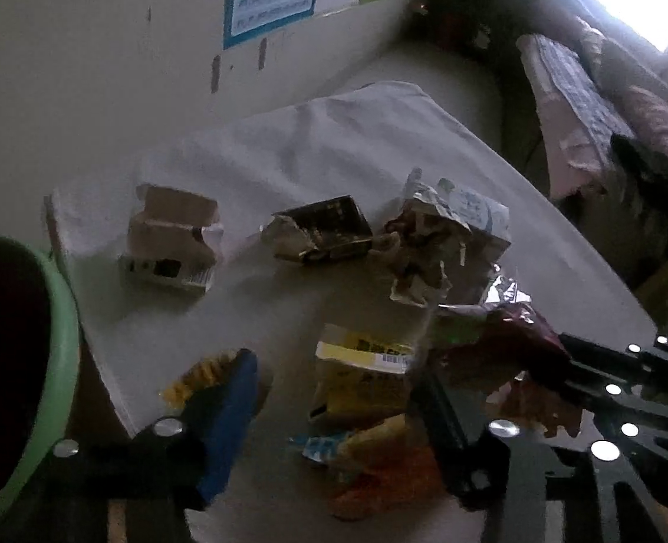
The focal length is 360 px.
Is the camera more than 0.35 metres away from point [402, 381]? no
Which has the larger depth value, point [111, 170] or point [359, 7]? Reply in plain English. Of point [111, 170] and point [359, 7], the camera is farther from point [359, 7].
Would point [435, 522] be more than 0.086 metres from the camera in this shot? yes
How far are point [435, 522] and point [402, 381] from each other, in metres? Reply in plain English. The distance of point [435, 522] from point [402, 381] is about 0.107 metres.
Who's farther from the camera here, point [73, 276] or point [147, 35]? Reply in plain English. Between point [73, 276] and point [147, 35], the object deeper in the scene is point [147, 35].
